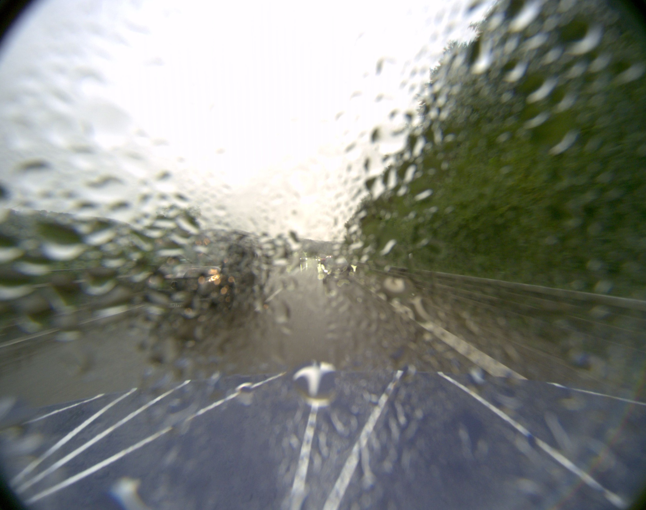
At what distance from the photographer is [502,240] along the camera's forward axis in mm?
8435

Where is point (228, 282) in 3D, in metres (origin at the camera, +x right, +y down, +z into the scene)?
(-2.76, 0.71, 6.51)

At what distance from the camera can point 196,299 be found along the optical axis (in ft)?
18.7

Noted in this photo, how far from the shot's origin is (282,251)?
7484cm

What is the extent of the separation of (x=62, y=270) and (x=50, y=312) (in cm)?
772

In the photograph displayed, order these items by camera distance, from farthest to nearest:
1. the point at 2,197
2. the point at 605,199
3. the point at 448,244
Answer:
the point at 2,197 → the point at 448,244 → the point at 605,199

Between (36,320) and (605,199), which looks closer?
(605,199)

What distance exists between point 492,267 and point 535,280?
1851mm

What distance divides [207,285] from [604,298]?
9120mm

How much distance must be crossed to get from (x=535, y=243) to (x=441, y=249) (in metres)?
4.62

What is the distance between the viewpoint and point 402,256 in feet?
48.1

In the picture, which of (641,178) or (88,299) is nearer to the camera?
(641,178)

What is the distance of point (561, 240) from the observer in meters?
5.60

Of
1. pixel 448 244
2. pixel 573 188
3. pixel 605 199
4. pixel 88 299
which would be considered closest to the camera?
pixel 605 199

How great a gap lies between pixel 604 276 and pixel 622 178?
236 centimetres

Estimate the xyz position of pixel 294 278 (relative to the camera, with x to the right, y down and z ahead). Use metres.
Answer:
(-2.08, 1.51, 16.09)

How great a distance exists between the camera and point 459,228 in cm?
974

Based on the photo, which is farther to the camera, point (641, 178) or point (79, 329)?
point (79, 329)

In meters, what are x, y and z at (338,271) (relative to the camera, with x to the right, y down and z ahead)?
(0.89, 0.90, 14.32)

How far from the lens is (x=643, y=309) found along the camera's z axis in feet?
12.7

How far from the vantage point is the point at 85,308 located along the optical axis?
281 inches

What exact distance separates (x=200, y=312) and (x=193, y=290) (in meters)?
0.67

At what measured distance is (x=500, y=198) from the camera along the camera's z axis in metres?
7.86
